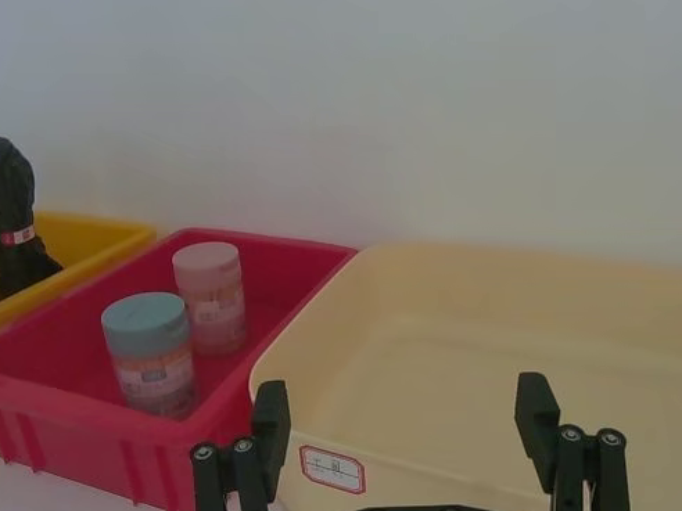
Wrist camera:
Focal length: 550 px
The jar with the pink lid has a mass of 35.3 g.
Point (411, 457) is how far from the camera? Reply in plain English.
Looks like 33.5 cm.
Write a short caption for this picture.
Gripper fingers in front of a row of colourful plastic bins.
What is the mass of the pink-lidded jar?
The pink-lidded jar has a mass of 35.3 g.
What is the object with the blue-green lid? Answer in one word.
Jar
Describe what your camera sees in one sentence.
Three plastic bins in yellow, red and cream stand side by side against a pale wall, with two lidded jars in the red one, a dark bundled item in the yellow one, and my black gripper fingers in front of the empty cream one.
